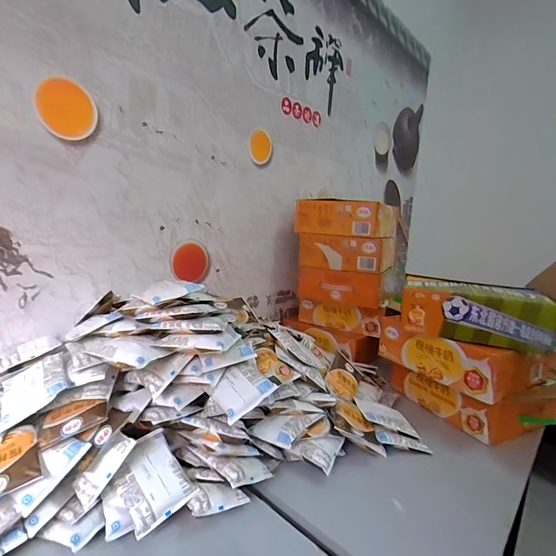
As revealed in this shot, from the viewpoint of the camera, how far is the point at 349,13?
4.442 feet

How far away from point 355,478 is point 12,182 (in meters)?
0.857

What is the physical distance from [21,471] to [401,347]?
2.650 ft

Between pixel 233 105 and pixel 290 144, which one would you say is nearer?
pixel 233 105

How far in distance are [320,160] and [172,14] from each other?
0.707 metres

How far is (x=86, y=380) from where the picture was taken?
0.576 metres

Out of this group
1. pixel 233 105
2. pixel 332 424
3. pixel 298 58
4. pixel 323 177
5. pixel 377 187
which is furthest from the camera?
pixel 377 187

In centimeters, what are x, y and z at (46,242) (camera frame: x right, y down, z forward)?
(-47.7, -7.3, 73.1)

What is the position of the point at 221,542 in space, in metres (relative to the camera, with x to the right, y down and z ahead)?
(-0.079, 0.372, 0.500)

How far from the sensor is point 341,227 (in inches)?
44.74

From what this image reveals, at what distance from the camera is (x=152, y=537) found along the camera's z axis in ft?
1.628

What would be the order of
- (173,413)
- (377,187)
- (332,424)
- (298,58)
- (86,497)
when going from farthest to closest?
(377,187) > (298,58) > (332,424) > (173,413) > (86,497)

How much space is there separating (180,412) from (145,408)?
0.195ft

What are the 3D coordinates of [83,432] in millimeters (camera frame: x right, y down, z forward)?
(-290, 230, 529)

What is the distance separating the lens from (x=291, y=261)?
1.318m

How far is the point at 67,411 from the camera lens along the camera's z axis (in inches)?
21.81

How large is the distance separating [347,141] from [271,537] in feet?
4.608

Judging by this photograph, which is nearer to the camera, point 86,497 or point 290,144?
point 86,497

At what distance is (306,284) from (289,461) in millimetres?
647

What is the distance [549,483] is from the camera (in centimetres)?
163.4

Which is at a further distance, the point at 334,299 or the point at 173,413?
the point at 334,299

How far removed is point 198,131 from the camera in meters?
0.956

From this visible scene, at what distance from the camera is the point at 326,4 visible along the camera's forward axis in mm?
1255
